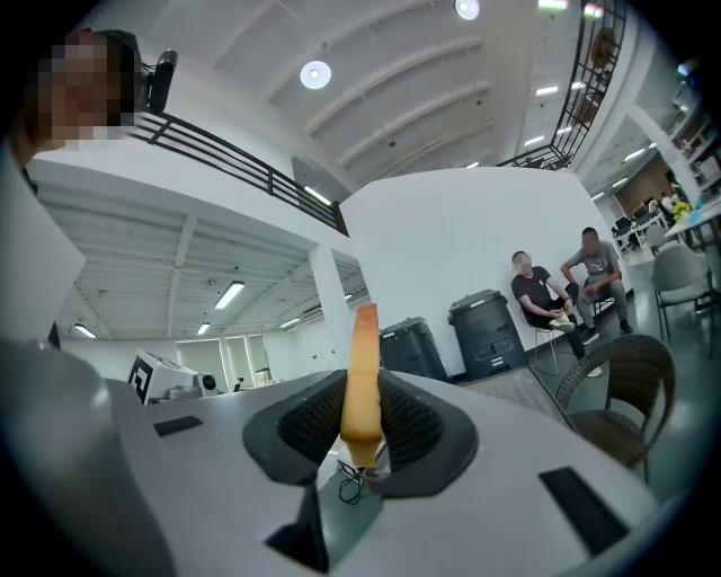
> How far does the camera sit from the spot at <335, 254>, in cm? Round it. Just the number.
263
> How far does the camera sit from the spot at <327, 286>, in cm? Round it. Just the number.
207
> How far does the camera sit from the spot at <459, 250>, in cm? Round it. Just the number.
220
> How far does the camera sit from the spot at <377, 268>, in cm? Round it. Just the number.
284
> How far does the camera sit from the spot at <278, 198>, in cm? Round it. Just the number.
191
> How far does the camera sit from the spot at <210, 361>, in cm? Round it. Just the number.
432
